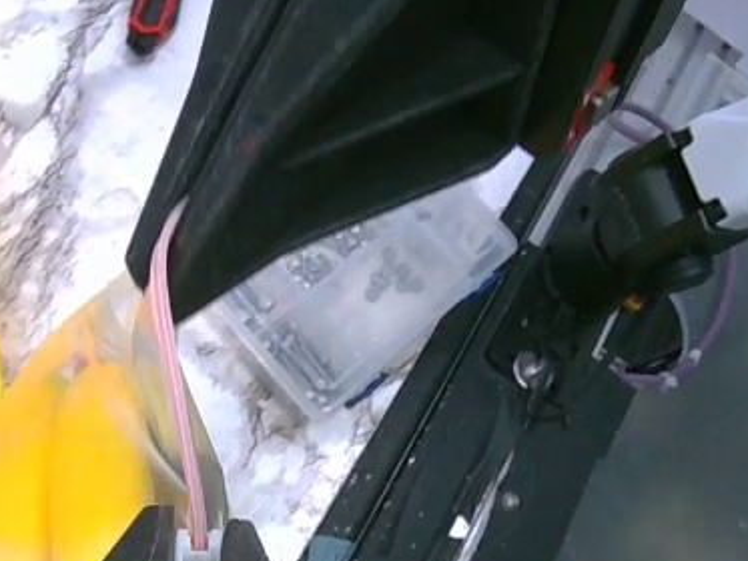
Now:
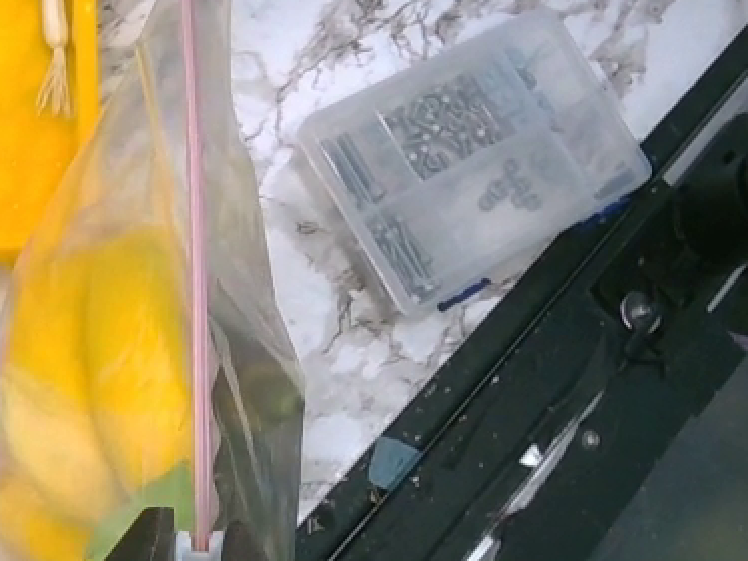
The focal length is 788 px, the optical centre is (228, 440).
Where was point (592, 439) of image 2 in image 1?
[512, 500]
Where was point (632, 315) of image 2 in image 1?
[526, 375]
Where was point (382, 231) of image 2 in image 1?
[278, 341]
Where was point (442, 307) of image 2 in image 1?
[348, 405]
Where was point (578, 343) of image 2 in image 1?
[482, 410]
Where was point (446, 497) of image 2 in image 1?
out of view
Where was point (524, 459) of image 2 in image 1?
[453, 532]
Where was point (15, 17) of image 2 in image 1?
out of view
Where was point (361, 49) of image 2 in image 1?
hidden
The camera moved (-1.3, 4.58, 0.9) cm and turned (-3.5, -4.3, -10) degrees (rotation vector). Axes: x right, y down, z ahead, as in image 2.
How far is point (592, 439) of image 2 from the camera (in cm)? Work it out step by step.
In image 1: (512, 500)
Lens distortion: small
Corrected for the turn = (512, 500) rotated by (3.5, 4.3, 10) degrees = (568, 508)
Shift in y = 508 - 439 = 69 px
Pixels from centre = 508 - 440 = 68 px
Depth = (focal length × move down - pixels from centre × move ahead) / shift = (788 × 4.58 - 68 × 0.9) / 69 = (3609.04 - 61.2) / 69 = 3547.84 / 69 = 51.4 cm
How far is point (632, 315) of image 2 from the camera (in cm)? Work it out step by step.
In image 1: (526, 375)
Lens distortion: small
Corrected for the turn = (526, 375) rotated by (3.5, 4.3, 10) degrees = (609, 384)
Shift in y = 384 - 315 = 69 px
Pixels from centre = 384 - 440 = -56 px
Depth = (focal length × move down - pixels from centre × move ahead) / shift = (788 × 4.58 - (-56) × 0.9) / 69 = (3609.04 - (-50.4)) / 69 = 3659.44 / 69 = 53.0 cm
